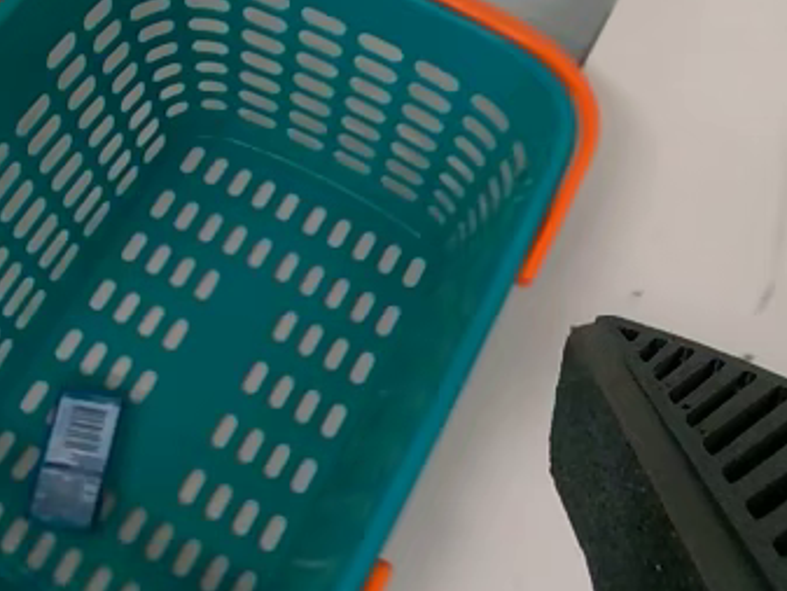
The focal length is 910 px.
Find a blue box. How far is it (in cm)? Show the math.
Pixel: (75, 456)
Endpoints: (57, 526), (90, 395)
Apparent span = sqrt((90 - 57)^2 + (526 - 395)^2) = 135 px
Real span: about 7.4 cm
Depth = focal length * real span / apparent span = 910 * 7.4 / 135 = 49.9 cm
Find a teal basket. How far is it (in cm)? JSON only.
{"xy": [419, 421], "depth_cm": 35.0}
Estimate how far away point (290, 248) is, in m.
0.59
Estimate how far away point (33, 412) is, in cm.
54.5
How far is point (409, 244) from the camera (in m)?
0.59
